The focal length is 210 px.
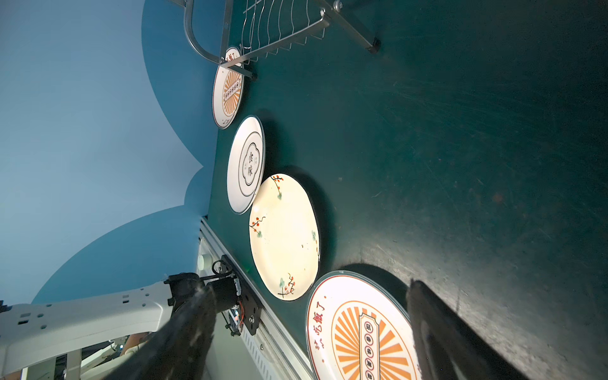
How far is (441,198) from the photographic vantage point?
0.683 ft

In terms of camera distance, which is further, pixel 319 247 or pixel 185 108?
pixel 185 108

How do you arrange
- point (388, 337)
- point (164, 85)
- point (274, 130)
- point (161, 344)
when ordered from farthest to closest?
1. point (164, 85)
2. point (274, 130)
3. point (388, 337)
4. point (161, 344)

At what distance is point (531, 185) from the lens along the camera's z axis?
16.4 centimetres

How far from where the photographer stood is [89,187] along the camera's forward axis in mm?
535

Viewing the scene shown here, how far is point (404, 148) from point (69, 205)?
750 millimetres

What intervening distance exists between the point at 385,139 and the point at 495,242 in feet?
0.445

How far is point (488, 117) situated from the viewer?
18.5cm

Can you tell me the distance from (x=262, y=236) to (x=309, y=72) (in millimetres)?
298

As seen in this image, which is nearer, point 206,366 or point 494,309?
point 494,309

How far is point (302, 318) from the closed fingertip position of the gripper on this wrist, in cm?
30.2

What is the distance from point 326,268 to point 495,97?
26.7 cm

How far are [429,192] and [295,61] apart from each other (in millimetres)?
311

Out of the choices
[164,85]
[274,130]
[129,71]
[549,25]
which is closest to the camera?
[549,25]

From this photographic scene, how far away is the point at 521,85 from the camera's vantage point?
170 millimetres

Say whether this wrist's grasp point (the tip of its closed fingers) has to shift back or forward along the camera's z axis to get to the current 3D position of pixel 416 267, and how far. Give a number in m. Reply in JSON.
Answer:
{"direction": "forward", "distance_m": 0.127}

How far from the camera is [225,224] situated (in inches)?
23.35

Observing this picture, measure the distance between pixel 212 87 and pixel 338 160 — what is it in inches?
21.69

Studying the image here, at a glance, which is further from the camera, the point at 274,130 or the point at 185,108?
the point at 185,108

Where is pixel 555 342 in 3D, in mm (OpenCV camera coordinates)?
(178, 113, 152)

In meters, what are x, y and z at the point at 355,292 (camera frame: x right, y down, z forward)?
(0.063, 0.138, 0.264)

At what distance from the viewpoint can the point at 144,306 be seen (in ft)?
1.104

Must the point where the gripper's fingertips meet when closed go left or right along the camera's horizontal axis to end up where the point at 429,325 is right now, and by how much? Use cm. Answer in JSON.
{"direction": "right", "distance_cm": 4.7}

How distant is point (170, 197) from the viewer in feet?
2.174

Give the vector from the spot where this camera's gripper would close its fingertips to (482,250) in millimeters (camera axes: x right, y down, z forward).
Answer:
(154, 12, 89)

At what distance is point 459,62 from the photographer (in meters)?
0.203

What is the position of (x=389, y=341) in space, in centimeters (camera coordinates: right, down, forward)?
(9.3, 17.4, 23.5)
